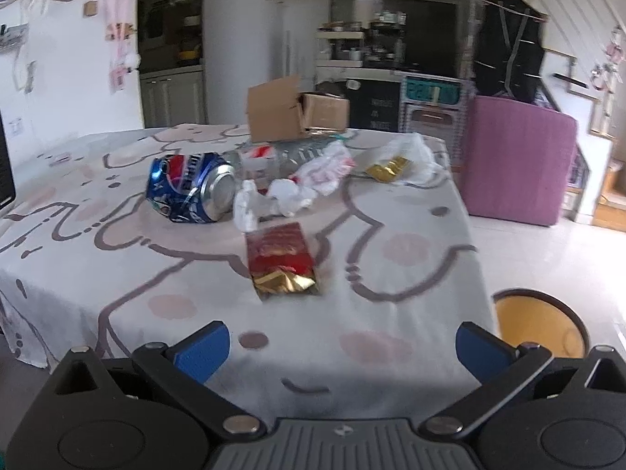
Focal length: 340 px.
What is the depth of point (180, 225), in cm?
37.0
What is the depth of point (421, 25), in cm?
211.5
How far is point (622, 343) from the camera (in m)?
1.13
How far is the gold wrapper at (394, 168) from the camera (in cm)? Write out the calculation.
True size: about 6.0 cm
Opposite edges: (372, 177), (409, 163)
Apparent size = sqrt((409 - 372)^2 + (177 - 163)^2) = 40 px
Depth = focal length * true size / apparent size = 340 * 6.0 / 40 = 51.0 cm
